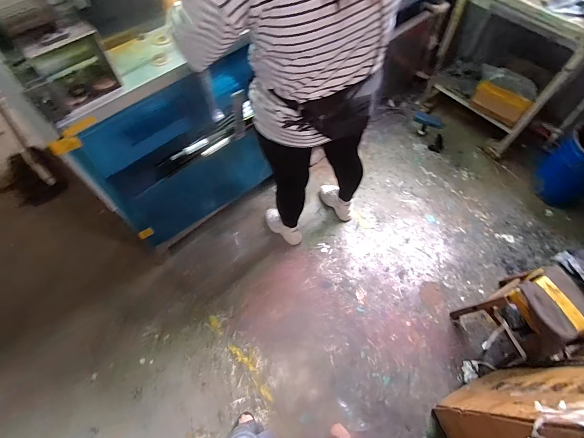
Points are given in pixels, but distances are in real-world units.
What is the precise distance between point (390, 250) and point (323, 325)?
50.2 cm

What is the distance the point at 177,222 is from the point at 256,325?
618mm

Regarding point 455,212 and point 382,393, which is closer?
point 382,393

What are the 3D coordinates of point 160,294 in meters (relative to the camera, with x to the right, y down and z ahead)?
(-0.589, 0.341, 1.412)

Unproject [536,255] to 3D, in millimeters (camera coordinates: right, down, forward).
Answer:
(1243, 184, 1521)

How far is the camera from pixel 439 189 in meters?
1.686

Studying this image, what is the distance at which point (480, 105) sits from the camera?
5.501 ft

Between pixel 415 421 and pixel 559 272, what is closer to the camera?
pixel 559 272

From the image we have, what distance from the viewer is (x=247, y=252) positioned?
1.525 metres

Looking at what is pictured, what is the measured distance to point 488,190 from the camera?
164.4cm

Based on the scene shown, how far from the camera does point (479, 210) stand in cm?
162.8

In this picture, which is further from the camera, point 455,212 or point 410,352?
point 455,212

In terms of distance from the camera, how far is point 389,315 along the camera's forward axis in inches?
52.82

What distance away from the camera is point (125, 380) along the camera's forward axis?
1.209 m

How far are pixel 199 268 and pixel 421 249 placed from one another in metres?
1.082

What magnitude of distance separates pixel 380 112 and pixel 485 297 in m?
1.186

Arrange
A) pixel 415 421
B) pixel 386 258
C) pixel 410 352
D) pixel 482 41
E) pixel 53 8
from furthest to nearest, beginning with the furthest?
pixel 482 41
pixel 386 258
pixel 410 352
pixel 415 421
pixel 53 8

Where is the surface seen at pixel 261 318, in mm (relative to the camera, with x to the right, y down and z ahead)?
(-127, 435, 1342)

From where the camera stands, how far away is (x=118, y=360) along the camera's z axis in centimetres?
124.8

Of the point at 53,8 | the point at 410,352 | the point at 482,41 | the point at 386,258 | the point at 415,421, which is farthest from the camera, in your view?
the point at 482,41

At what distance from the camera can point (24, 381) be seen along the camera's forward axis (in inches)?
46.93

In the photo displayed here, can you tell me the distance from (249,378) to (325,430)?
13.58 inches

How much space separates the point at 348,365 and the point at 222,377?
502 millimetres
